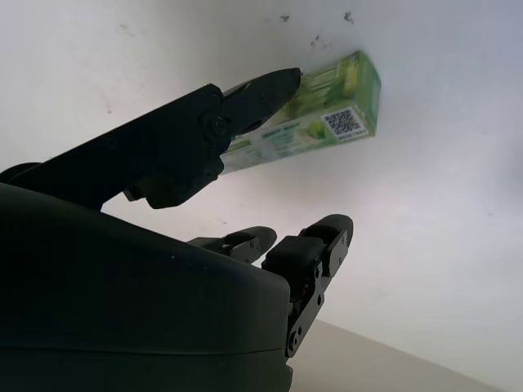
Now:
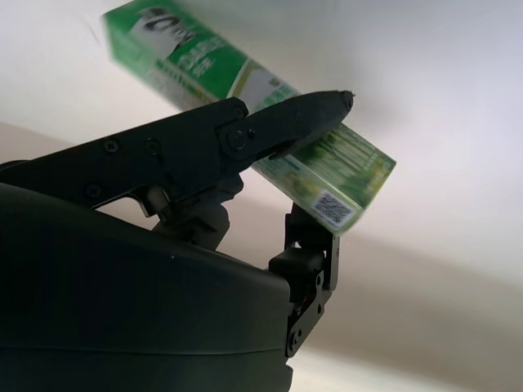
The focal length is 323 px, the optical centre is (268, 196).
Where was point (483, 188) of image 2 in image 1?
[446, 259]
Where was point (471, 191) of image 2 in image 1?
[437, 263]
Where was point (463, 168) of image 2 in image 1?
[426, 238]
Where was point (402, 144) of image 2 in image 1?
[371, 213]
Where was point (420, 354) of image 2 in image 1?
out of view
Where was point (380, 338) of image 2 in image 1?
out of view
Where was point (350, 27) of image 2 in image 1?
hidden
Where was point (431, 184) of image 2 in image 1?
[400, 257]
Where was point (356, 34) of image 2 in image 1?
hidden
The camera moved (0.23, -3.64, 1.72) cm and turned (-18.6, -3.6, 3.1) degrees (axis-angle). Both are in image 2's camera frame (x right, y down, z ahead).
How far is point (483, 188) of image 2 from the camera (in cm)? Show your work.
Match in image 1: (446, 259)
Lens distortion: small
Without the rotation = (446, 259) rotated by (18.6, 3.6, -3.1) degrees = (473, 143)
Parallax in y = 143 - 188 = -45 px
Pixels from centre = 143 - 196 = -53 px
Depth = (focal length · move down - pixels from centre · move ahead) / parallax = (323 · (-3.64) - (-53) · 1.72) / (-45) = (-1175.72 - (-91.16)) / (-45) = -1084.56 / (-45) = 24.1 cm
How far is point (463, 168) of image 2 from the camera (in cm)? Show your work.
Match in image 1: (426, 238)
Lens distortion: small
Without the rotation = (426, 238) rotated by (18.6, 3.6, -3.1) degrees = (454, 122)
Parallax in y = 122 - 168 = -46 px
Pixels from centre = 122 - 196 = -74 px
Depth = (focal length · move down - pixels from centre · move ahead) / parallax = (323 · (-3.64) - (-74) · 1.72) / (-46) = (-1175.72 - (-127.28)) / (-46) = -1048.44 / (-46) = 22.8 cm
